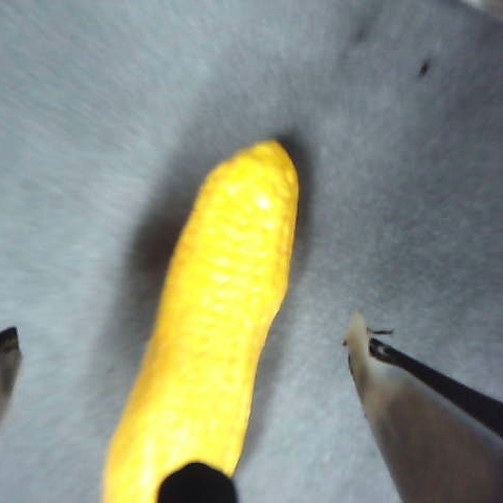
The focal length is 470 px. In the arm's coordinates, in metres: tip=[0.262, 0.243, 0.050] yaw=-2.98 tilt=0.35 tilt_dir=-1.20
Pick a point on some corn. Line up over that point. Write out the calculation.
Corn: pixel (218, 315)
Spot straight below the gripper: (190, 335)
Gap right in the picture ~ 0.008 m
Gap up in the picture ~ 0.007 m
Picture right, in the arm's axes = (cos(yaw), sin(yaw)) = (cos(-2.98), sin(-2.98)) = (-0.987, -0.161)
Picture up, in the arm's axes = (-sin(yaw), cos(yaw)) = (0.161, -0.987)
Move = gap right * picture right + gap up * picture up = 0.008 * (-0.987, -0.161) + 0.007 * (0.161, -0.987) = (-0.007, -0.008) m
Goal = tip + move = (0.262, 0.243) + (-0.007, -0.008) = (0.255, 0.235) m
Length of the move = sqrt((-0.007)**2 + (-0.008)**2) = 0.011 m
Lined up already (within 0.02 m)? 0.011 < 0.02, so yes
